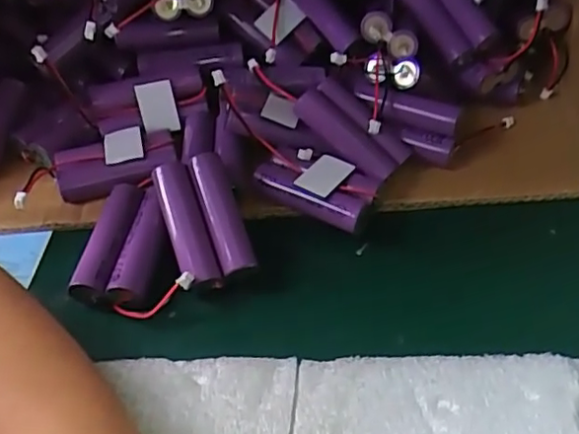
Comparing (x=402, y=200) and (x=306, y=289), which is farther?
(x=402, y=200)

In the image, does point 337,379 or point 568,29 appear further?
point 568,29

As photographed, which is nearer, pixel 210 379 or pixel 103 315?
pixel 210 379

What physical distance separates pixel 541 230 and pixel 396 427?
150 millimetres

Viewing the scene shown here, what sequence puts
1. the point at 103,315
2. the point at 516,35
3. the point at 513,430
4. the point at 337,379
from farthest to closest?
1. the point at 516,35
2. the point at 103,315
3. the point at 337,379
4. the point at 513,430

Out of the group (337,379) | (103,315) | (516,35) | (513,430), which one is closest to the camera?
(513,430)

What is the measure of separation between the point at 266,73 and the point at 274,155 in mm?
68

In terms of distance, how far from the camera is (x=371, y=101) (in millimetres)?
361

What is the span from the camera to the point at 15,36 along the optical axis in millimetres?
414

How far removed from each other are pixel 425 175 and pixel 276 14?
0.465ft

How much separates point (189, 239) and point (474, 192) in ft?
0.53

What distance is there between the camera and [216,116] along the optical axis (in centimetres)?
38.3

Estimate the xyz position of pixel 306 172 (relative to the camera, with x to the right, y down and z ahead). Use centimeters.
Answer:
(0.9, -2.4, 33.2)

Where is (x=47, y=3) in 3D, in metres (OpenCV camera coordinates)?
(-0.149, -0.132, 0.391)

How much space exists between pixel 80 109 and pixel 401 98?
0.618ft

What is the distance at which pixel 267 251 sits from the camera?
34.4 centimetres

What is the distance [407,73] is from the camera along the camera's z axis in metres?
0.35

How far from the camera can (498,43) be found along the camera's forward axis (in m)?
0.37

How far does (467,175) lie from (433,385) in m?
0.15

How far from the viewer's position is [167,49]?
395mm

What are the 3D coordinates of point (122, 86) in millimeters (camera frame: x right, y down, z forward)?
(-98, -77, 369)

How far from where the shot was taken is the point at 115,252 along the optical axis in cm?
30.4

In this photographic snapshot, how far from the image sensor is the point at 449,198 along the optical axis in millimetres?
343
